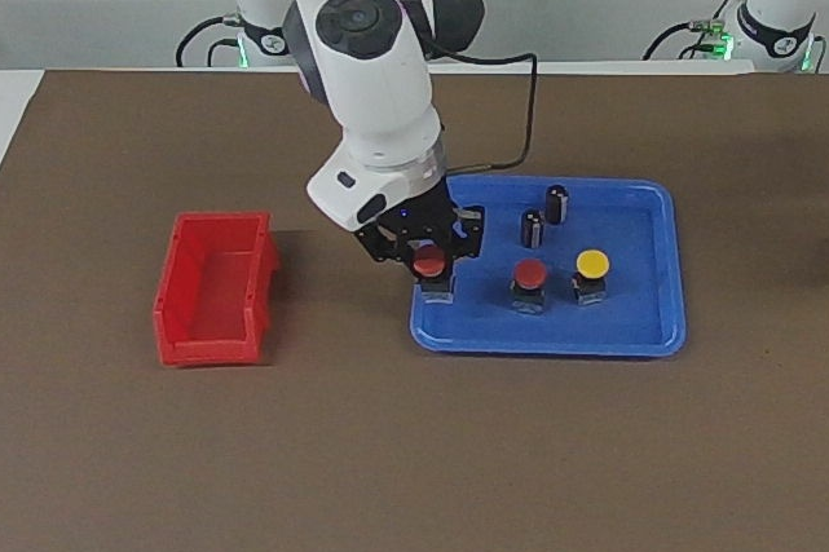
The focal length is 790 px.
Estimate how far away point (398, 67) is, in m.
0.627
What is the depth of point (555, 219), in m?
1.066
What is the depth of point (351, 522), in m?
0.848
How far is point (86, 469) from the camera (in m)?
0.876
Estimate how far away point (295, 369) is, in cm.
95.1
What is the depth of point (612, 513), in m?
0.860
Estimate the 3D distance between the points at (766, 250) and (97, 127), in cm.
97.1
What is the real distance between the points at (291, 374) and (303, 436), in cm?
8.1
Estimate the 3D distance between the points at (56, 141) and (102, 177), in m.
0.110
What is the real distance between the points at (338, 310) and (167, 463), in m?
0.253
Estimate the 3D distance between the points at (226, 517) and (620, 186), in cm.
62.8
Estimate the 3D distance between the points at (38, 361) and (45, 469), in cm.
14.0
